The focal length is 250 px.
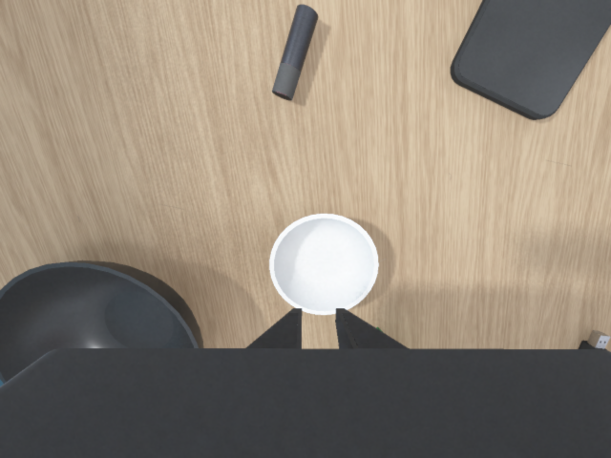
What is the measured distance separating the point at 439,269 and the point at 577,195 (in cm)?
11.1

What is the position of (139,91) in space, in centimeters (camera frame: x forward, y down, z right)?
(17.3, -9.6, -11.5)

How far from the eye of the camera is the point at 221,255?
0.665 feet

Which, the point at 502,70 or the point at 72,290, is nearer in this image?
the point at 502,70

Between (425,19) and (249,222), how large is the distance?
0.591 ft

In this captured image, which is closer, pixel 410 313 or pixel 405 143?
pixel 405 143

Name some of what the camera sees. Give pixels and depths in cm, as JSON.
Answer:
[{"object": "bowl", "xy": [324, 263], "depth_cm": 19.8}, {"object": "battery", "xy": [295, 52], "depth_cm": 15.3}]

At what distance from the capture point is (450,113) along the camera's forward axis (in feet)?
0.567

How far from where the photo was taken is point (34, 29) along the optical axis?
16.5 cm

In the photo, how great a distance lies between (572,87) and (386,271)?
176 millimetres

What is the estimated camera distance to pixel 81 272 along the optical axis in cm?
18.4

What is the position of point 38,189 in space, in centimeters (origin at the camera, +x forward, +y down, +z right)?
(19.2, -3.1, -20.5)

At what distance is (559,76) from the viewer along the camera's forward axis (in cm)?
15.9

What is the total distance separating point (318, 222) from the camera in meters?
0.181

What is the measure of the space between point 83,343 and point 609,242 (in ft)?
1.429

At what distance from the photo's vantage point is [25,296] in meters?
0.174

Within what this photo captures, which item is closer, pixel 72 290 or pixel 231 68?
pixel 231 68

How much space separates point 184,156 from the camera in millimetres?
184
